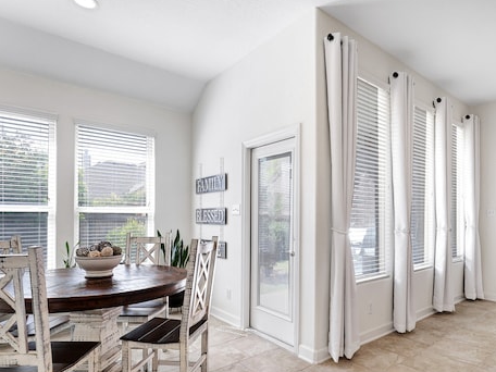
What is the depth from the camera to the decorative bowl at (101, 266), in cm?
218.0
